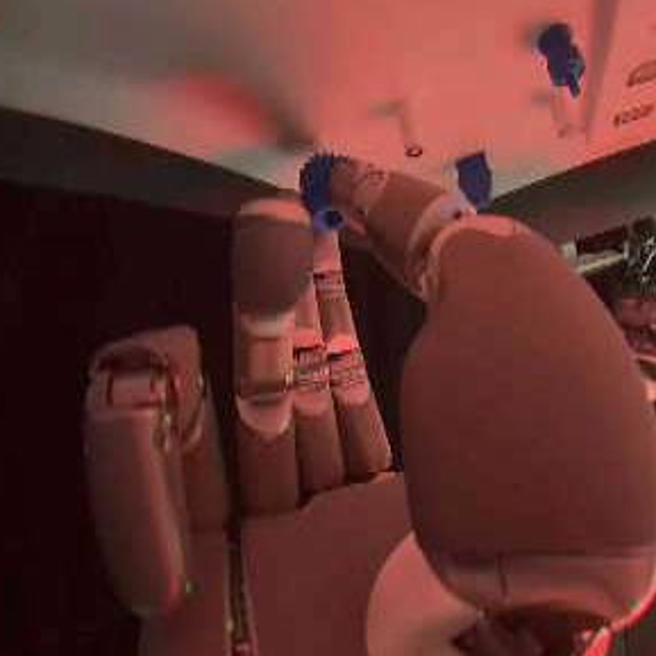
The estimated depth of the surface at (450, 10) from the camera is 2.7 in.
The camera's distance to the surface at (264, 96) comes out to 4.0 in.
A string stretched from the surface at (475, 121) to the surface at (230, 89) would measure 4.4 in.
